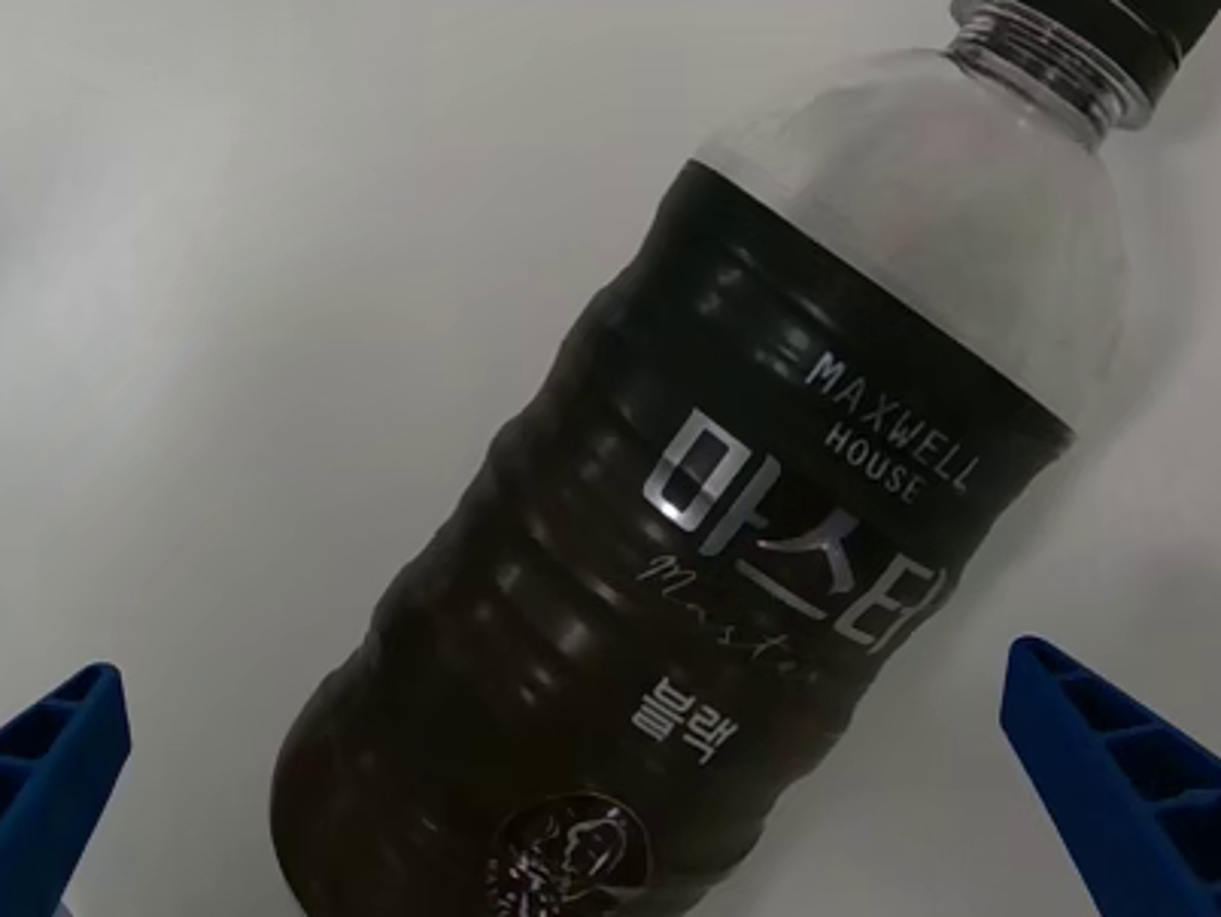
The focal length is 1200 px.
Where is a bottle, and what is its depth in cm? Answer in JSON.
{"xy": [812, 390], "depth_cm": 15.0}
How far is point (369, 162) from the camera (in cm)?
27.1
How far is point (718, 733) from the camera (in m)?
0.158
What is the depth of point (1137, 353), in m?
0.194
